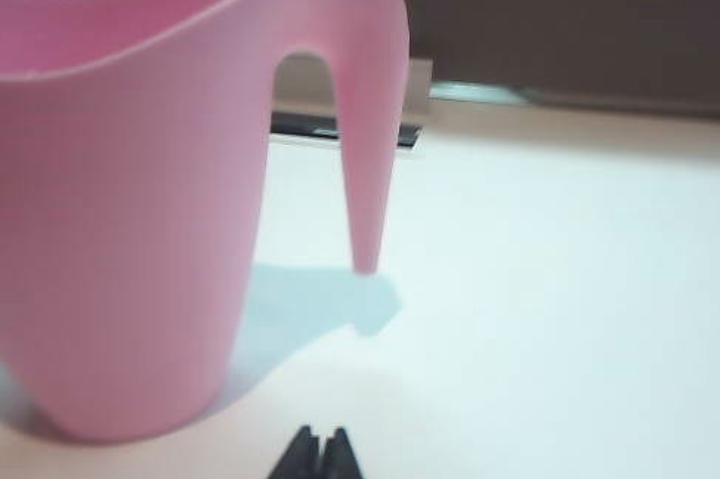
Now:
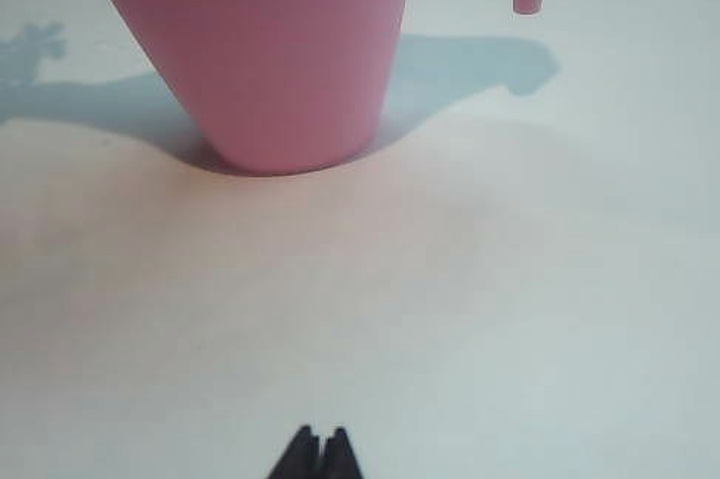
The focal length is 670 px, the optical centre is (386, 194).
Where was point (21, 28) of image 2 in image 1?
out of view
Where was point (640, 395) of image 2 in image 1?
out of view
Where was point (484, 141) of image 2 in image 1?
[330, 391]
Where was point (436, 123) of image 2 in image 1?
[286, 371]
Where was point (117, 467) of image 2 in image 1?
out of view
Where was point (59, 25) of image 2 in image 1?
out of view
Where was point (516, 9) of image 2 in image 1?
[357, 265]
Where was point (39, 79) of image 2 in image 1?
out of view
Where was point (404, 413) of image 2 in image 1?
out of view
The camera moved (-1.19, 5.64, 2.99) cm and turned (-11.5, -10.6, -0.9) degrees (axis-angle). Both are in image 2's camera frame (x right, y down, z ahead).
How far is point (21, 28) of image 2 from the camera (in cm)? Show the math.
In image 1: out of view, so can't triangulate
Estimated depth: about 47.7 cm
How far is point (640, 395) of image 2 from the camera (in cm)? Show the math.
In image 1: out of view, so can't triangulate
Estimated depth: about 21.2 cm
